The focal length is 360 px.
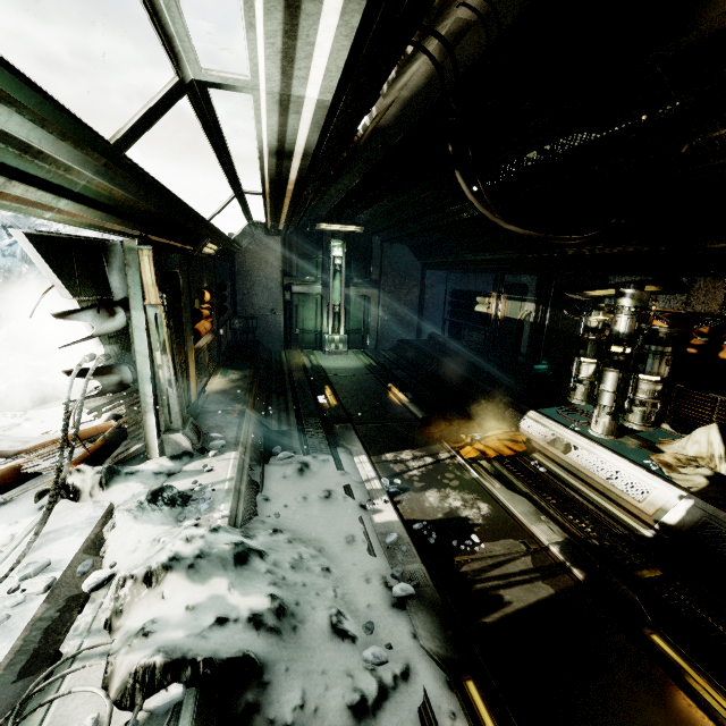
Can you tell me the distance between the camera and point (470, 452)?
19.6ft

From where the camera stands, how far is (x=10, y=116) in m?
1.53

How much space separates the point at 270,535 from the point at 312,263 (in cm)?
1089

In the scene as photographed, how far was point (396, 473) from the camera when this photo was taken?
5.46m

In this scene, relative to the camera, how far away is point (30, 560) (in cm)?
303

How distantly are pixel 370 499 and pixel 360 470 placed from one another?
0.76 metres

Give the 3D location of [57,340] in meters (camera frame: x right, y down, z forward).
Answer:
(-10.83, -0.78, 12.86)

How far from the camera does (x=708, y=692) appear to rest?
104 inches

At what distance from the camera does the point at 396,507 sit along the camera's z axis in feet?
15.3

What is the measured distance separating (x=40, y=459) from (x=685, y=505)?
7964 mm

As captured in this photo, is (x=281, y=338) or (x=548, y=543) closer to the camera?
(x=548, y=543)

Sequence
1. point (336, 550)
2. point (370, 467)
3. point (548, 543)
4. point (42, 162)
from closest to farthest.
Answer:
point (42, 162)
point (336, 550)
point (548, 543)
point (370, 467)

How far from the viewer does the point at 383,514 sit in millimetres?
4449

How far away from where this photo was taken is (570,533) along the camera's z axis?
14.4 feet

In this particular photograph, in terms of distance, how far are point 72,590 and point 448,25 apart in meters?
5.09

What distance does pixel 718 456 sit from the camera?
16.5 feet

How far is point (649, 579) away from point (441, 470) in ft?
8.59

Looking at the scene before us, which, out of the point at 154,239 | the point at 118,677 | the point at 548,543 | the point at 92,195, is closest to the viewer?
the point at 118,677

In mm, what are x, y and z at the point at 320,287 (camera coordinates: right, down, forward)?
(-1560, -2767, 13312)

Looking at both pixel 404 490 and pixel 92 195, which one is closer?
pixel 92 195

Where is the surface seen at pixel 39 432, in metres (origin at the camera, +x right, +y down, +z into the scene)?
(-5.34, 1.15, 5.98)

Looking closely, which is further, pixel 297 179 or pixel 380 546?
pixel 297 179

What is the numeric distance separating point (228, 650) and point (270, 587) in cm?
60
